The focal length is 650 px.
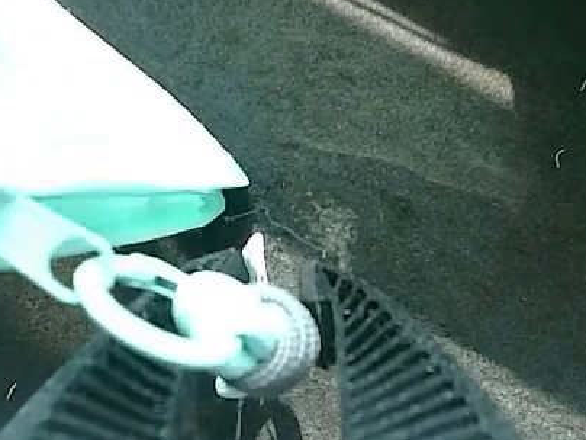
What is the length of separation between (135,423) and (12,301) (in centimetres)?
19.9

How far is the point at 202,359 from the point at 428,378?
34mm

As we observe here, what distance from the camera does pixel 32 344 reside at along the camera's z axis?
268 millimetres

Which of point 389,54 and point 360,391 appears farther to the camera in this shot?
point 389,54

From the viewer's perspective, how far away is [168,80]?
10.84 inches

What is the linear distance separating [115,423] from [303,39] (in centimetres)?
21.7

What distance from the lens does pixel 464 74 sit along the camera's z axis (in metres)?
0.280

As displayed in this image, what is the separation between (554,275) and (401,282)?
65 millimetres

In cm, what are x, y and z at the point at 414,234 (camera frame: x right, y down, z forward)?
(5.1, 0.6, 27.4)

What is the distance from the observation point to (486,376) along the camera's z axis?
0.269 meters

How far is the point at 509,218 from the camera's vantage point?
27.6cm

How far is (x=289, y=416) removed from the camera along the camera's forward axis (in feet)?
0.882

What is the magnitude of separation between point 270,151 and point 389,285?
75mm

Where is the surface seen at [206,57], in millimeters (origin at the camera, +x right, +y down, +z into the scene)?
(-37, -69, 277)

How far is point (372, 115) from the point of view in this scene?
0.278 metres

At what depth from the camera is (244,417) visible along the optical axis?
26.9 cm

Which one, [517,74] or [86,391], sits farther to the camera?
[517,74]

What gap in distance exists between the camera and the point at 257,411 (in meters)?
0.269

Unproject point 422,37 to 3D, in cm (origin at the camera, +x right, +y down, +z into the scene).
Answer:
(5.7, -8.0, 28.0)

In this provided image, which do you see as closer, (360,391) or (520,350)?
(360,391)

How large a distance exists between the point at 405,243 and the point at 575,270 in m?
0.072
